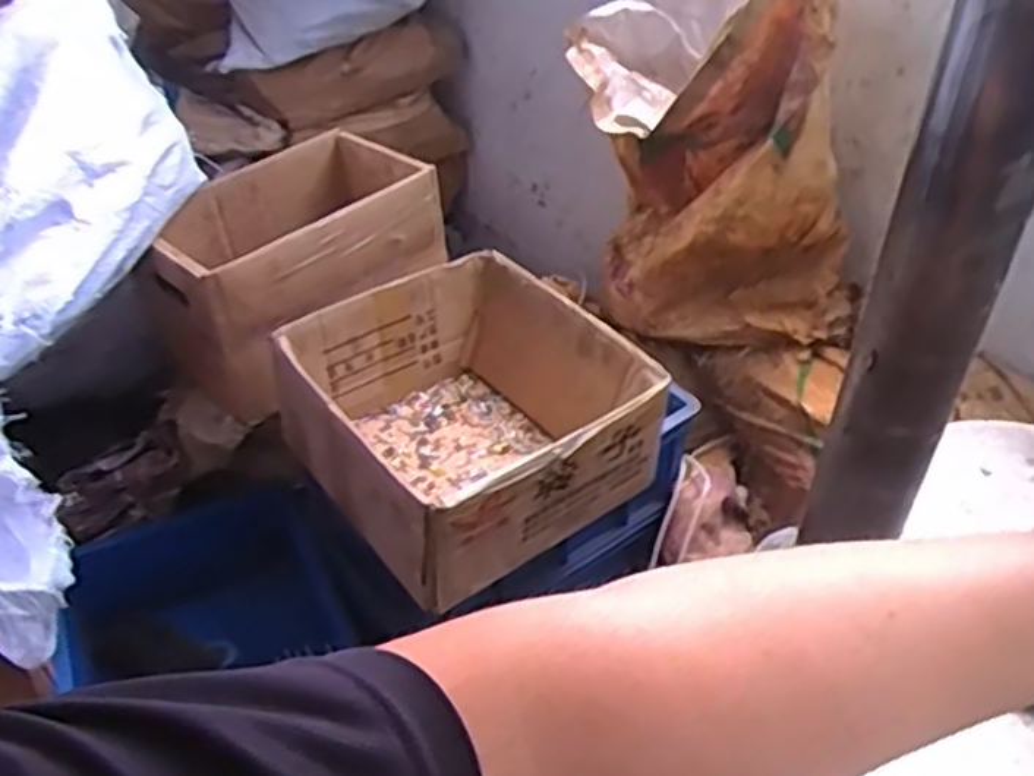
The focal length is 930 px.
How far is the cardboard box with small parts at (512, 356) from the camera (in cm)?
94.8
